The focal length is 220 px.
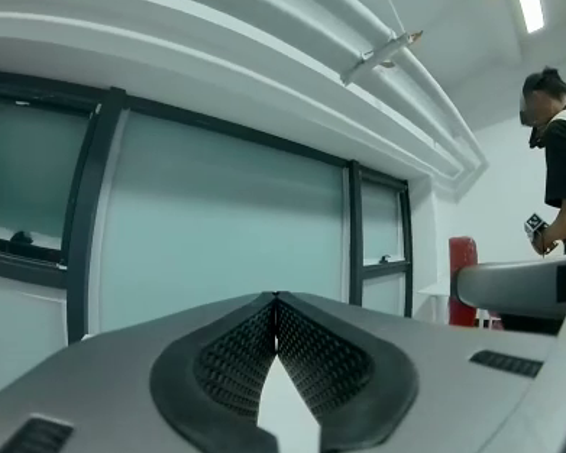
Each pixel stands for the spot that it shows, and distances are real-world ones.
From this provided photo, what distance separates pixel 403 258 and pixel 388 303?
1.512 ft

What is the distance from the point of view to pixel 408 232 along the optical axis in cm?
202.6

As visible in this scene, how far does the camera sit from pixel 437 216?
190.7 centimetres

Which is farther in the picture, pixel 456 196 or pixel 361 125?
pixel 456 196

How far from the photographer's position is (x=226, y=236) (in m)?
1.132

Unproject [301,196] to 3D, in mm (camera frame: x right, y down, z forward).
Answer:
(124, -197, 1415)

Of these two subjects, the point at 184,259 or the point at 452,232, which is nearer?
the point at 184,259

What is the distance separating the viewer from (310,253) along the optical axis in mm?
1425

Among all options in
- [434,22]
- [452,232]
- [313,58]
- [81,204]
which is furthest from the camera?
[452,232]

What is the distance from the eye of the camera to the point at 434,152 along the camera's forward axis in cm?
179.7

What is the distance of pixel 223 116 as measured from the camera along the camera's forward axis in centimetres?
103.7

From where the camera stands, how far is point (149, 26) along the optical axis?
23.32 inches

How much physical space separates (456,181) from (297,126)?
2526 mm

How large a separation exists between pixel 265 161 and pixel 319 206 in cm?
48.6

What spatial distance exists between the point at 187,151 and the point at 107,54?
58.7 cm

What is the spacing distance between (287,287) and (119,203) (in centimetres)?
101.0

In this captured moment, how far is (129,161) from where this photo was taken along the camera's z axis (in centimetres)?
87.7

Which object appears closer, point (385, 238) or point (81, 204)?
point (81, 204)

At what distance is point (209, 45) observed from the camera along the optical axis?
2.443ft

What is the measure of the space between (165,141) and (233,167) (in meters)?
0.392

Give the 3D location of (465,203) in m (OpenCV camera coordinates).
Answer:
(2.317, -0.216, 2.326)

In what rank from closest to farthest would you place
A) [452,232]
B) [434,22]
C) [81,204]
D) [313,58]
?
[81,204], [313,58], [434,22], [452,232]

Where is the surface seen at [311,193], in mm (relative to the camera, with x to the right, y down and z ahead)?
(198, -224, 1463)
